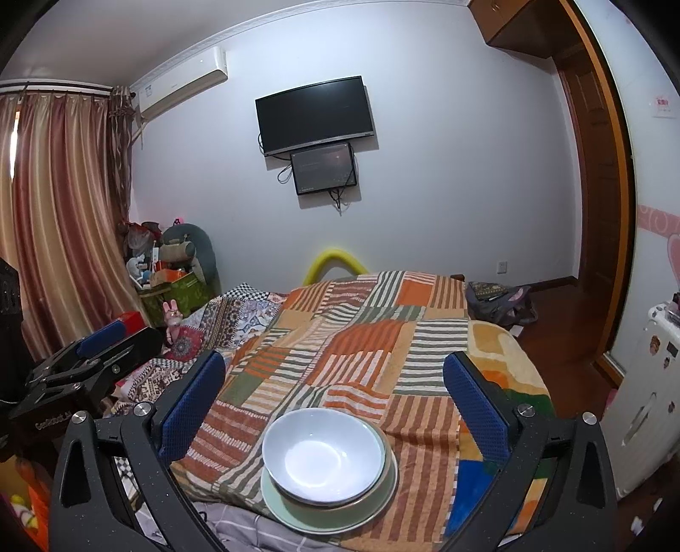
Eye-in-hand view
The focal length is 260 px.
Which of these is closer to the viewer: the pale green plate at (271, 493) or the striped patchwork cloth at (360, 353)?
Answer:
The pale green plate
Need the closer of pixel (482, 415) and the white bowl at (322, 453) to the camera.
Answer:
Pixel (482, 415)
what is distance of pixel (551, 235) to the camera
Answer:
154.5 cm
How far is the striped patchwork cloth at (360, 353) away from the pale green plate at (271, 493)?
Answer:
35.3 cm
Would you say pixel (116, 277) is behind pixel (166, 253), depth-wise, from the camera's view? Answer yes or no.
Answer:
No
